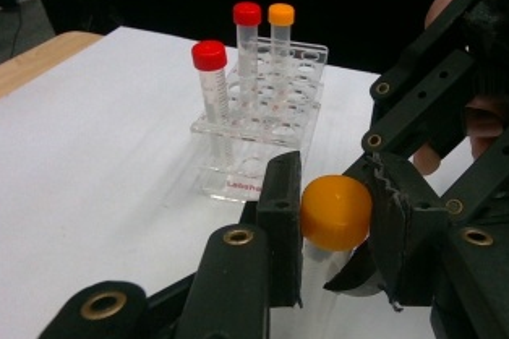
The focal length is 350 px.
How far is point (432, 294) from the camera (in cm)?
7.9
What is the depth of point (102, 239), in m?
0.26
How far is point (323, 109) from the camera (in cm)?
39.9
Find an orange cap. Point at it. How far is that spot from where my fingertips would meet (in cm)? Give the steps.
Where the fingertips would meet: at (332, 194), depth ≈ 11.4 cm
Orange cap: at (334, 213), depth ≈ 8.9 cm
Ahead = object depth - fingertip depth = 8.9 - 11.4 = -2.5 cm
Right of the fingertips ≈ -0.2 cm
Down from the fingertips ≈ 0.3 cm
Straight-line distance = sqrt(ahead^2 + right^2 + down^2) = sqrt((-2.5)^2 + (-0.2)^2 + 0.3^2) = 2.5 cm
